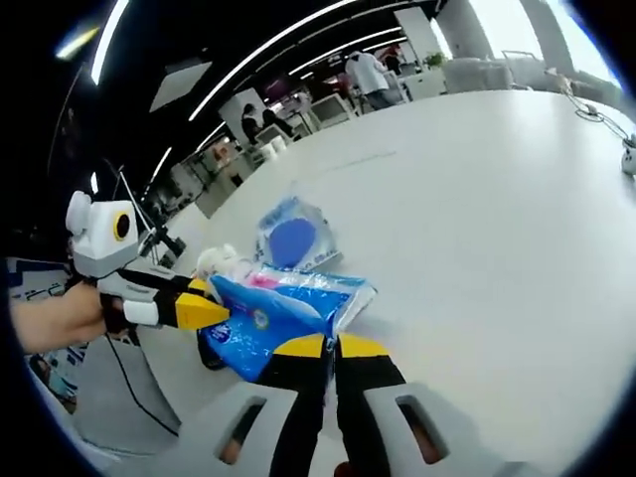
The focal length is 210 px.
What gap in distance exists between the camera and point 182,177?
4.161 m

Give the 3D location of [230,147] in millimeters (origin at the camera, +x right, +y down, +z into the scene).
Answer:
(-2537, -2437, 4591)

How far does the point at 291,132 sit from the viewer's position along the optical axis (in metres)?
2.797

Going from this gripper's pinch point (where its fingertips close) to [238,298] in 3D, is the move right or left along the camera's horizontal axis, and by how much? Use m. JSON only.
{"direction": "left", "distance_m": 0.083}

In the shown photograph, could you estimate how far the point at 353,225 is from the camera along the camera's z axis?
28.6cm

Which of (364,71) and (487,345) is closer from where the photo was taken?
(487,345)

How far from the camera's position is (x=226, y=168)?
173.76 inches

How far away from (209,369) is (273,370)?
0.222 meters

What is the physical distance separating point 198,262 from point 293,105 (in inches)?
144.38

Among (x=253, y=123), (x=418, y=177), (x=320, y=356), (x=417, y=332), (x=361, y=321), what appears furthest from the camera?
(x=253, y=123)

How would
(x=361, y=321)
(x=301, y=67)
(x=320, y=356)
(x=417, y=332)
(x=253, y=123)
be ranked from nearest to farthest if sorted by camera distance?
(x=320, y=356), (x=417, y=332), (x=361, y=321), (x=253, y=123), (x=301, y=67)

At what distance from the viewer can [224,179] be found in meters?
4.504

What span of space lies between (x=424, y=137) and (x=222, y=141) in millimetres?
5682

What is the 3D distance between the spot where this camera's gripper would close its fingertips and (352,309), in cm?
1.3

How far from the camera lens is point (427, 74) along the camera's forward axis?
1.902 meters

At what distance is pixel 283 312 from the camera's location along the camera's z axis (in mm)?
139

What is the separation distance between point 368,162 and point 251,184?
55.3cm

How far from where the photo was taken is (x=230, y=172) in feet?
14.508

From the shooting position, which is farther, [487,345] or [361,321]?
[361,321]

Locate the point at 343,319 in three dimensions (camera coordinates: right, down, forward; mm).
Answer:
(9, 50, 128)

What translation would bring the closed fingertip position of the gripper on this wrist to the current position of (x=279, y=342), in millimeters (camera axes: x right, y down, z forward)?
(-46, 17, 8)

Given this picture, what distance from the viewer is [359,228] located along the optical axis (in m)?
0.274

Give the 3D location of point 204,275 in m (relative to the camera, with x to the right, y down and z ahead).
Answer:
(-0.186, 0.051, 0.273)

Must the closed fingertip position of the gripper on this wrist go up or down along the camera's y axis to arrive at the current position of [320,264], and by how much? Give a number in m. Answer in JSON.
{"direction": "up", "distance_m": 0.030}

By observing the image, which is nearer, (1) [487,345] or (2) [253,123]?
(1) [487,345]

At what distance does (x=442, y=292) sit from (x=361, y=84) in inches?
111.87

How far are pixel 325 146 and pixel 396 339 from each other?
673 mm
